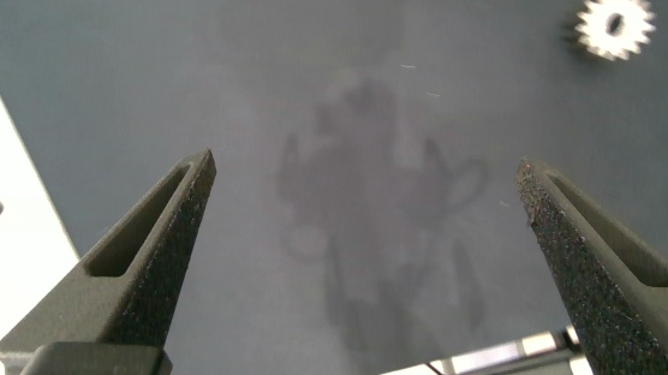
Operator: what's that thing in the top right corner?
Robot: a small gear
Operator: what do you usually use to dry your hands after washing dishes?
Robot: a tea towel or hand towel
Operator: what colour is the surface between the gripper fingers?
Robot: dark grey
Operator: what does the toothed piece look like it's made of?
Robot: it looks like it's made of plastic.
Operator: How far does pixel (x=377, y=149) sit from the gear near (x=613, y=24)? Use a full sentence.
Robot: The distance of the gear near (x=613, y=24) from pixel (x=377, y=149) is about 0.182 m.
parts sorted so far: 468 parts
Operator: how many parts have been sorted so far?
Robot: 468 parts have been sorted so far.
